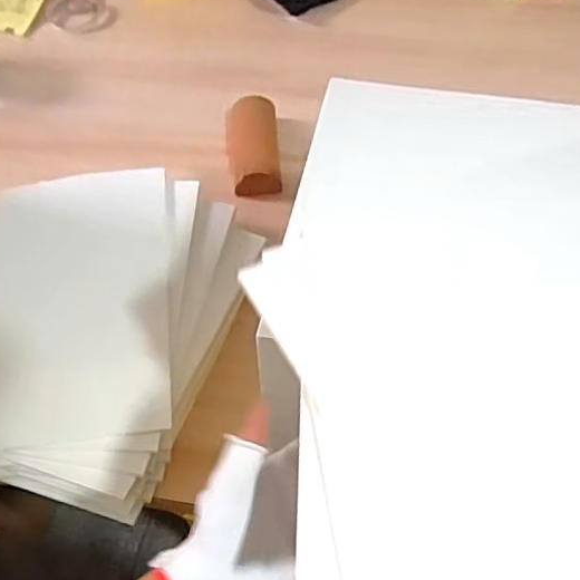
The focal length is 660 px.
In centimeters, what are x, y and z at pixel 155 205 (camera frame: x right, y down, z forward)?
(-16.5, -9.1, 85.8)

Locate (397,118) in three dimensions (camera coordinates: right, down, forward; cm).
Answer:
(8.7, -12.8, 56.9)

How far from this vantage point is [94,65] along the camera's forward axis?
113.9 centimetres

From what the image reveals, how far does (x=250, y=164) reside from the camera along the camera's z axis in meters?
1.00

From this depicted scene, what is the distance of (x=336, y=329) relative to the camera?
1.402 ft

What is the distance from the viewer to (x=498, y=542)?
1.046ft

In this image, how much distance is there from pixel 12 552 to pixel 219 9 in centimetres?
123.7

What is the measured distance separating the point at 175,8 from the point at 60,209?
52.4 centimetres

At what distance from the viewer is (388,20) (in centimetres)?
121.7

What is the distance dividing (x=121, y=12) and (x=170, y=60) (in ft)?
0.55

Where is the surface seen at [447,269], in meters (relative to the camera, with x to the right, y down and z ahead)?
(0.111, -0.009, 0.471)

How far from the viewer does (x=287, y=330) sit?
41.4cm

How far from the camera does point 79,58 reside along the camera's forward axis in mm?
1156

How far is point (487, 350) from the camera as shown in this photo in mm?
427

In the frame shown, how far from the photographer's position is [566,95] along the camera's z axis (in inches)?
43.03
